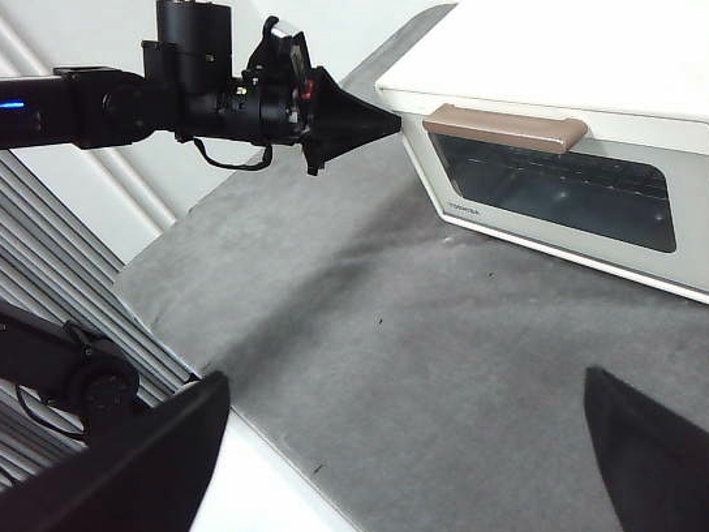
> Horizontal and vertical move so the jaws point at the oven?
Right: 131 mm, up: 2 mm.
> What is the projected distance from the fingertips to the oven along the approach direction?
285 mm.
